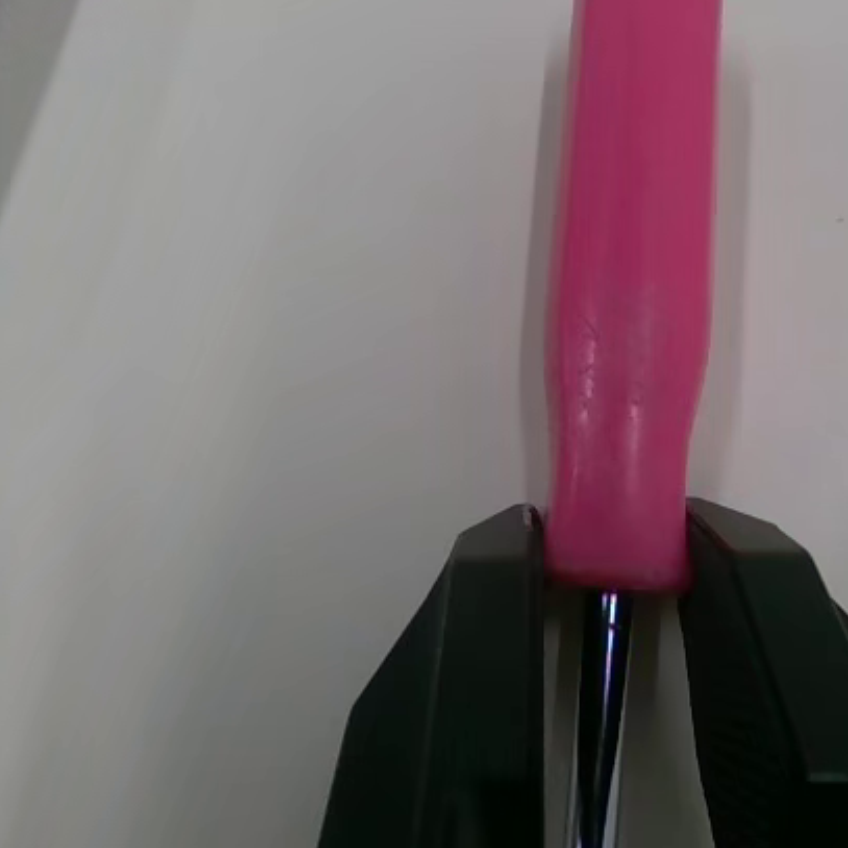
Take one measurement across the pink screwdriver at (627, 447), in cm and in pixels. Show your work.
Actual span ≈ 1.5 cm
Opposite edges: (554, 444), (687, 451)
Span in pixels = sqrt((687 - 554)^2 + (451 - 444)^2) = 133 px
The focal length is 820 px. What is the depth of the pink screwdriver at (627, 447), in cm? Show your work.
Distance = focal length * actual span / span in pixels = 820 * 1.5 / 133 = 9.2 cm
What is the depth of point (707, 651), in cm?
7.9
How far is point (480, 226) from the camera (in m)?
0.11
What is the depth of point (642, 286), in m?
0.09
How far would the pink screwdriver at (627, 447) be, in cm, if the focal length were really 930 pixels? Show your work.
Distance = focal length * actual span / span in pixels = 930 * 1.5 / 133 = 10.5 cm
